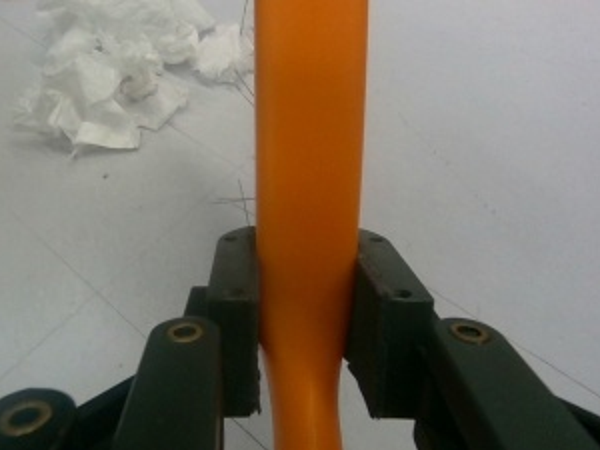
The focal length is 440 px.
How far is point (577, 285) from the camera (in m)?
0.184
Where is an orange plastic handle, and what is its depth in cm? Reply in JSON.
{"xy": [311, 31], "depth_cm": 7.8}
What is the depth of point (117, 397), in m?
0.068
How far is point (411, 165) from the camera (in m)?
0.222
